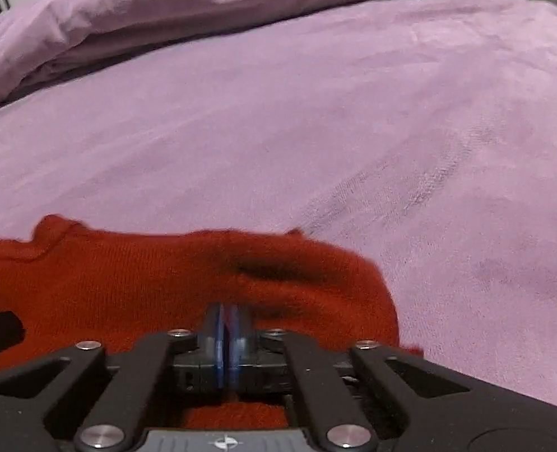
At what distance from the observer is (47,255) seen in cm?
17.1

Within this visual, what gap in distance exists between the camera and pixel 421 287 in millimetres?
156

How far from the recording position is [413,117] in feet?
0.86

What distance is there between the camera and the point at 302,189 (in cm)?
22.3

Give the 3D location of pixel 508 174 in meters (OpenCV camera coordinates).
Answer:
(0.121, -0.026, 0.195)

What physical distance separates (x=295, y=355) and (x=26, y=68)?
2.532 feet

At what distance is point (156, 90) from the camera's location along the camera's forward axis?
0.43 meters

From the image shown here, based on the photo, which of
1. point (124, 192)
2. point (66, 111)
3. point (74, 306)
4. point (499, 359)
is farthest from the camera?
point (66, 111)

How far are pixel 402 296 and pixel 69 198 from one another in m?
0.23

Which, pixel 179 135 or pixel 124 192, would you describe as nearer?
pixel 124 192

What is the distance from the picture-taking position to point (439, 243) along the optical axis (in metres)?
0.17

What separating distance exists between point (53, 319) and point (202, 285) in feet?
0.21

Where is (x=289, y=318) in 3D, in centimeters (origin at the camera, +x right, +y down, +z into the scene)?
(0.4, 2.9, 13.1)

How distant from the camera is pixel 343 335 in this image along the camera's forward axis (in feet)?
0.40

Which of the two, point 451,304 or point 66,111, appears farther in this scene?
point 66,111

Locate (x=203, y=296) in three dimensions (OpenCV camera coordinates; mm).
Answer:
(-25, 24, 139)

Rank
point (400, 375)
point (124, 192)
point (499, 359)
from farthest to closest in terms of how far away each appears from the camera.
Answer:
point (124, 192)
point (499, 359)
point (400, 375)

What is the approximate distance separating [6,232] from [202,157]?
156 mm

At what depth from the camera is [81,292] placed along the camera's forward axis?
0.477 ft

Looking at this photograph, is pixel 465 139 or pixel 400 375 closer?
pixel 400 375

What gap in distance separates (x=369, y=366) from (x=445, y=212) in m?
0.12

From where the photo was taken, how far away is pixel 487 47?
13.43 inches

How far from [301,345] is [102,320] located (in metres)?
0.08
